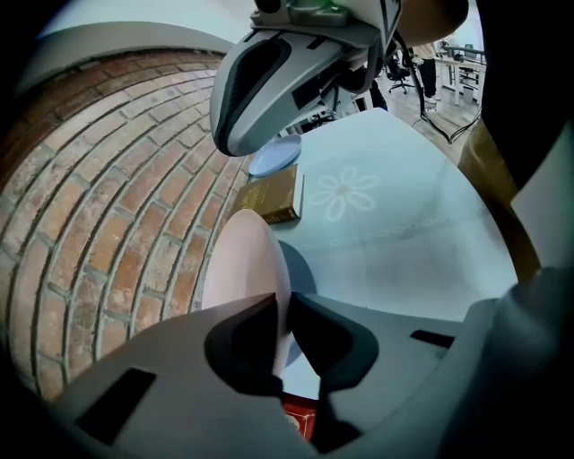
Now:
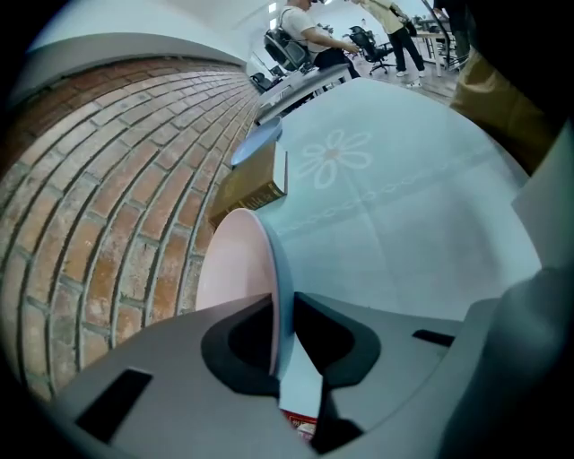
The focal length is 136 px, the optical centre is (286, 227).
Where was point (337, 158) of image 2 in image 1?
[347, 196]
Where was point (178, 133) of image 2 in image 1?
[204, 136]
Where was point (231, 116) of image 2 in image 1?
hidden
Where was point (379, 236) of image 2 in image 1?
[367, 268]
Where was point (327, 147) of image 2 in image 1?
[340, 182]
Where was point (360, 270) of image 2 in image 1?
[350, 290]
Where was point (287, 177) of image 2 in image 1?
[302, 202]
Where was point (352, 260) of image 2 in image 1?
[345, 282]
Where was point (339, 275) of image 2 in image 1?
[334, 291]
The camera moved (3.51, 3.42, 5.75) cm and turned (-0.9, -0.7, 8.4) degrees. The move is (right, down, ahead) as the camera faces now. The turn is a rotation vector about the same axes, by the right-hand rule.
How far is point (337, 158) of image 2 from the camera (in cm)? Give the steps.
In image 1: (347, 196)
Lens distortion: too large to triangulate
Estimated depth: about 23.2 cm
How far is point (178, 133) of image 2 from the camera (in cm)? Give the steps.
In image 1: (204, 136)
Lens distortion: too large to triangulate
Estimated depth: about 34.5 cm
